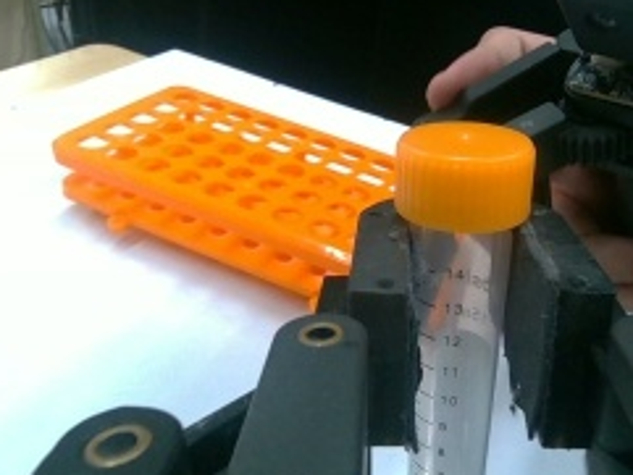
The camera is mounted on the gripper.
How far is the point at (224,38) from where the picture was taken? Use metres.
About 1.346 metres
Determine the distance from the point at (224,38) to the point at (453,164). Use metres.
About 1.361 metres
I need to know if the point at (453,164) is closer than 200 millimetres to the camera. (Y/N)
Y
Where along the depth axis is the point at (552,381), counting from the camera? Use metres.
About 0.075 metres
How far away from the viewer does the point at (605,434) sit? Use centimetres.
About 7.1 centimetres
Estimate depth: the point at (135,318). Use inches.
About 12.5 inches
